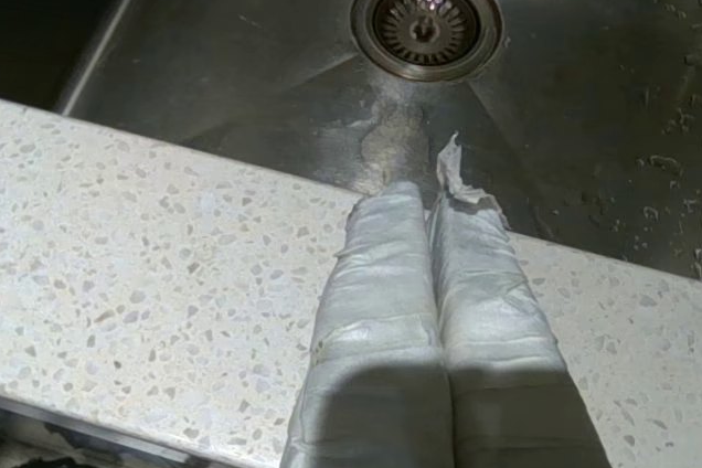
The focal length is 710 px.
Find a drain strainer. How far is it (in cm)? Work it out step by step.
Position in the image: (423, 9)
Edges: (352, 24), (497, 24)
Size in pixels = 497 - 352 = 145 px
Physical size ≈ 11.7 cm
Depth = focal length * physical size / size in pixels = 710 * 11.7 / 145 = 57.3 cm
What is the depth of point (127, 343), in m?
0.213
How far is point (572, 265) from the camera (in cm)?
22.9
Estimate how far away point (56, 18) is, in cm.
50.7
